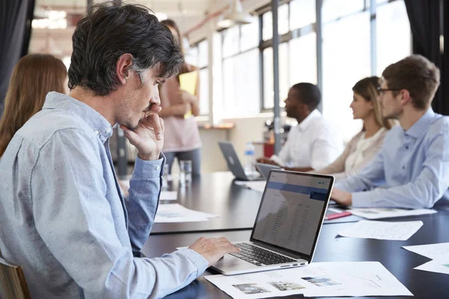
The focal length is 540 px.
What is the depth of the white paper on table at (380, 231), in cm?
173.7
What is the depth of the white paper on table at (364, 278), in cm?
115.5
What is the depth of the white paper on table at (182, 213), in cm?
211.5
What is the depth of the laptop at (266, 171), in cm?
295.3
